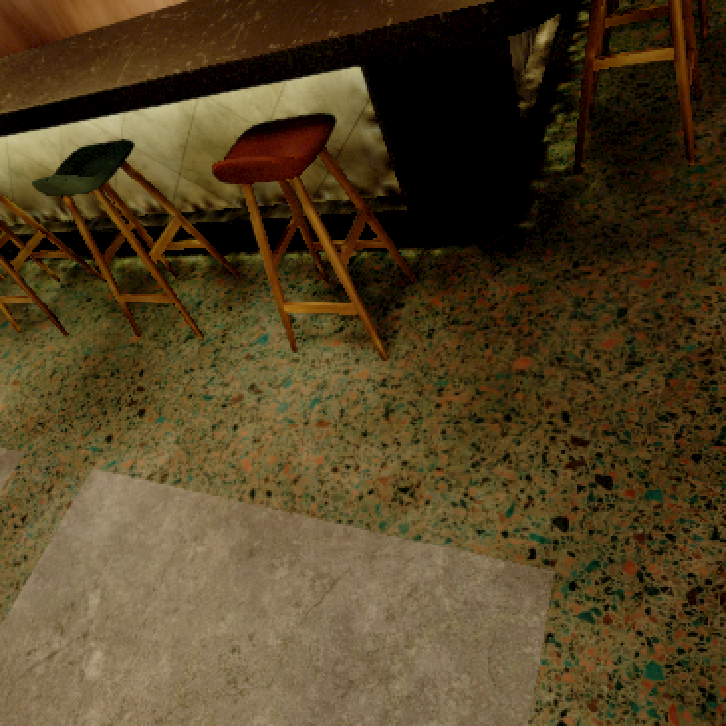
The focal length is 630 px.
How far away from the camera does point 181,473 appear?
8.58 feet

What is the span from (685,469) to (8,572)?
8.57 ft

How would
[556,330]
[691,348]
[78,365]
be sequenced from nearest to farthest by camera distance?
1. [691,348]
2. [556,330]
3. [78,365]

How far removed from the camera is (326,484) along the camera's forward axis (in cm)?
237

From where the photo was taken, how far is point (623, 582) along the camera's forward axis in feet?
6.16

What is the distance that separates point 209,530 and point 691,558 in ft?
5.23

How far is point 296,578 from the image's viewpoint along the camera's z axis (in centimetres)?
217

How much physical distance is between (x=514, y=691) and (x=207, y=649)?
100 cm

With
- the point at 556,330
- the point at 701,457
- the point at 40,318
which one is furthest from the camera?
the point at 40,318

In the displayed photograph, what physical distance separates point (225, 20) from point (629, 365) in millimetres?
1886

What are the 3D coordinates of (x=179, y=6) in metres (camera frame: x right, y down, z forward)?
(-0.77, -1.46, 2.57)

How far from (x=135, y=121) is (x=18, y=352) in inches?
61.1

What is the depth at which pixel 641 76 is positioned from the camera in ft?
10.8

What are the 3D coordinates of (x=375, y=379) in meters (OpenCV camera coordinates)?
(0.04, 0.07, 2.61)

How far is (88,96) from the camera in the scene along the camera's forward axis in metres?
2.32

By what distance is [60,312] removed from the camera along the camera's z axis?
370 centimetres

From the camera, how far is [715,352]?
88.3 inches

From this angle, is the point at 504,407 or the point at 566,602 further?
the point at 504,407

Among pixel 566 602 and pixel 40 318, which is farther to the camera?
pixel 40 318

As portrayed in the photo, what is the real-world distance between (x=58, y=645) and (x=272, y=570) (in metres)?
0.90

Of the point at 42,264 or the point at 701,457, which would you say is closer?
the point at 701,457

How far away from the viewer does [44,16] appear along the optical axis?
5768 mm

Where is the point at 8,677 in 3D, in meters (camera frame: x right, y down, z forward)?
(-1.35, 1.20, 2.25)
